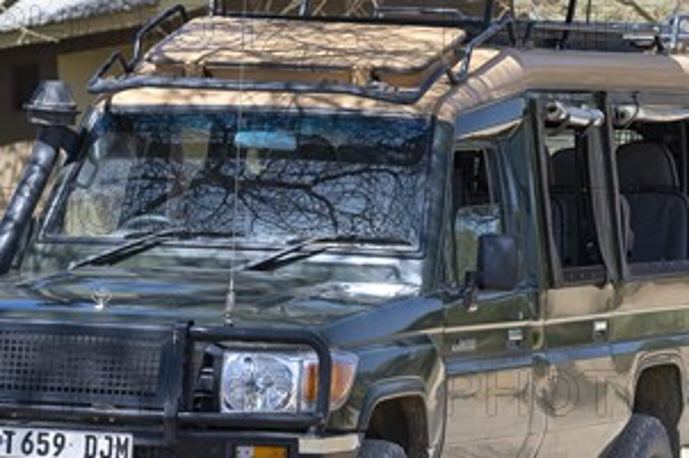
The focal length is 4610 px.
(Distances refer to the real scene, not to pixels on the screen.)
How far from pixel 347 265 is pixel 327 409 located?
2.07 metres

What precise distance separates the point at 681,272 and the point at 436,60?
353cm

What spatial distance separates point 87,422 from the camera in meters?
15.3

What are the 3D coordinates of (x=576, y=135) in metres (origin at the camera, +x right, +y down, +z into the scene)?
(0.99, -0.40, 19.77)

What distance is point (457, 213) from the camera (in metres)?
17.7

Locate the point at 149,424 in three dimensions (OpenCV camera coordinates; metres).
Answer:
(-0.64, 0.64, 15.12)

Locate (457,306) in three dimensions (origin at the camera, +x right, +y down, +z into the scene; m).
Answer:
(0.42, 0.29, 17.22)

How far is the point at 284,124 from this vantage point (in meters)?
17.9

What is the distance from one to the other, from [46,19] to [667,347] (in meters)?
32.1

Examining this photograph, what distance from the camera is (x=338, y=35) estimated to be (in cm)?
1888

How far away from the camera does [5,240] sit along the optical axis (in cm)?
1778

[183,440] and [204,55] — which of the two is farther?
[204,55]

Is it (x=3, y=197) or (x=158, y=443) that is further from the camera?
(x=3, y=197)

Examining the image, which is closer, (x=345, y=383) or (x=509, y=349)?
(x=345, y=383)

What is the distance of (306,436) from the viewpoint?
15.0 m

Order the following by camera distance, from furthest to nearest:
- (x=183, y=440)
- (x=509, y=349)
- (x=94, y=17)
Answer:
(x=94, y=17) → (x=509, y=349) → (x=183, y=440)

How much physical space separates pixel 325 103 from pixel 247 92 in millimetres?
315

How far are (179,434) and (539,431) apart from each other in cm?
389

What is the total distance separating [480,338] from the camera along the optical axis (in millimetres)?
17579

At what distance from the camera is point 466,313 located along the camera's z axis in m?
17.4

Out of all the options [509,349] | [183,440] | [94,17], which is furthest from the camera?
[94,17]

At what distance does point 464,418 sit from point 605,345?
8.43ft

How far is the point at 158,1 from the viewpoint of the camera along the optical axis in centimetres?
5032
